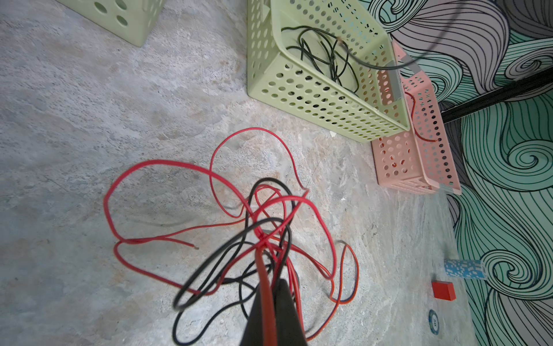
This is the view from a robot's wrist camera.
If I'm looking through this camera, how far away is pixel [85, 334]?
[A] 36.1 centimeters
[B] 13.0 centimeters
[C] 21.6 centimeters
[B] 13.0 centimeters

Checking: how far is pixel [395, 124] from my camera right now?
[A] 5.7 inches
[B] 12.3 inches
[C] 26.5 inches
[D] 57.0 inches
[B] 12.3 inches

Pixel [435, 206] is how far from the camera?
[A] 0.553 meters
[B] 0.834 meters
[A] 0.553 meters

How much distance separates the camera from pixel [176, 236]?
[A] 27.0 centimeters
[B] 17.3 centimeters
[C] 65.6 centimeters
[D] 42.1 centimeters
[B] 17.3 centimeters

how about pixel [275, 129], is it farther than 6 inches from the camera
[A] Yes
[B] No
[A] Yes

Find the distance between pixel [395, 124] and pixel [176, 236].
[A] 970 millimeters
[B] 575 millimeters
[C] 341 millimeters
[C] 341 millimeters

